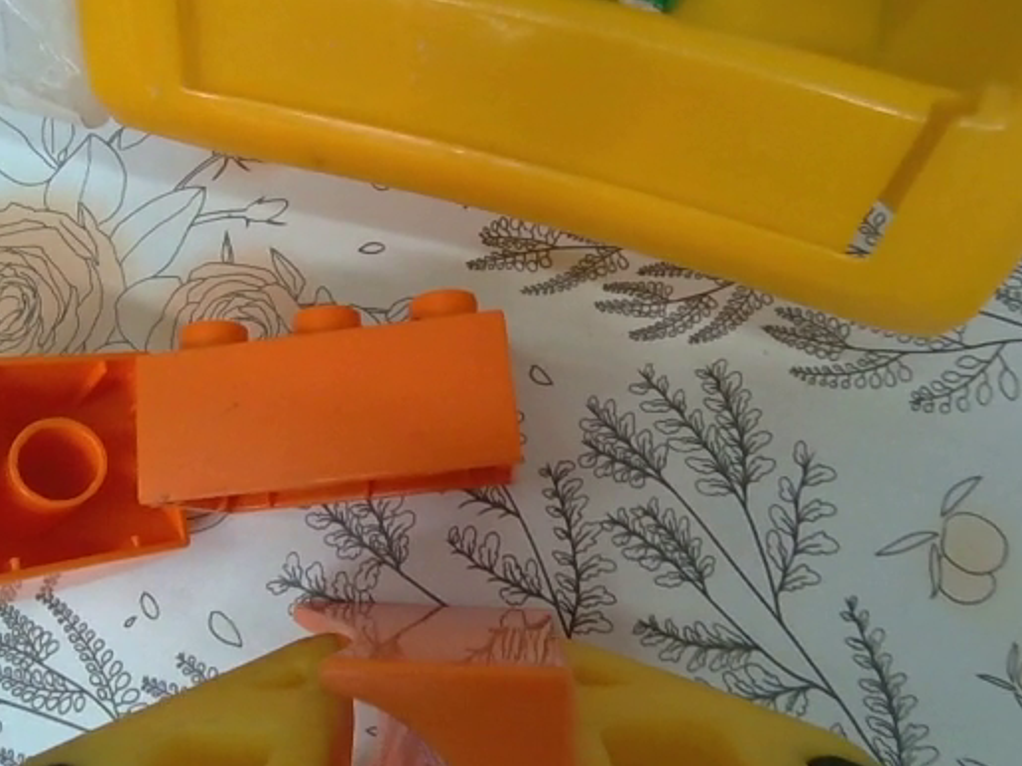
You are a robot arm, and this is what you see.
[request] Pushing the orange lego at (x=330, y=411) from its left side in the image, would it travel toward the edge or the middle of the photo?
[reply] The middle.
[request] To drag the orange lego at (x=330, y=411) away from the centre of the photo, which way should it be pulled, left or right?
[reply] Left.
